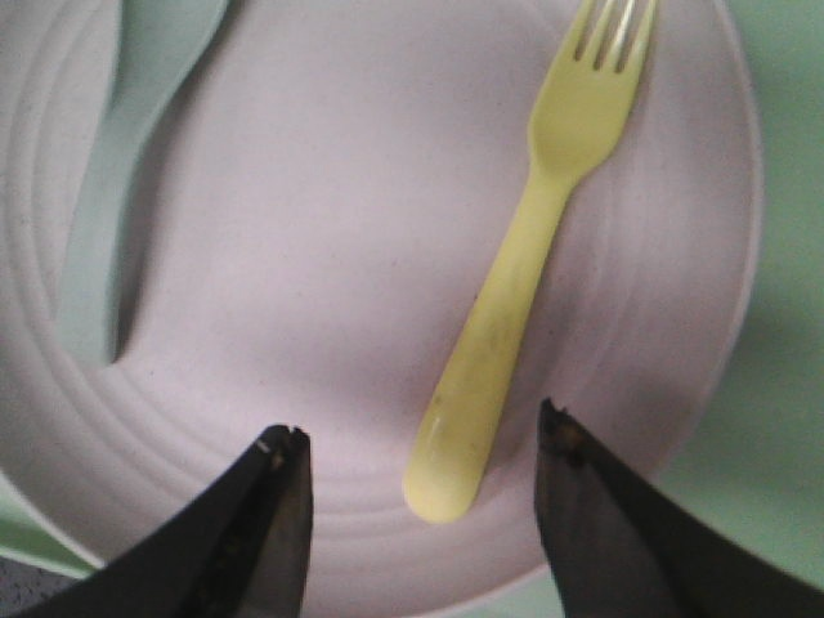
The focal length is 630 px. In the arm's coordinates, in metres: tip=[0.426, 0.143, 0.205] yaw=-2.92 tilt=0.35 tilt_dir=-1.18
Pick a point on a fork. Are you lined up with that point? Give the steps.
Fork: pixel (582, 108)
Going straight down, the gripper lands at: (436, 397)
Offset right in the image ≈ 0.043 m
Offset up in the image ≈ 0.082 m
Image right, in the arm's axes = (cos(yaw), sin(yaw)) = (cos(-2.92), sin(-2.92)) = (-0.976, -0.220)
Image up, in the arm's axes = (-sin(yaw), cos(yaw)) = (0.220, -0.976)
Move = offset right × image right + offset up × image up = 0.043 × (-0.976, -0.220) + 0.082 × (0.220, -0.976) = (-0.024, -0.089) m
Target = tip + move = (0.426, 0.143) + (-0.024, -0.089) = (0.402, 0.054) m
Length of the move = √((-0.024)² + (-0.089)²) = 0.092 m
Lined up (within 0.02 m)? 0.092 ≥ 0.02, so no
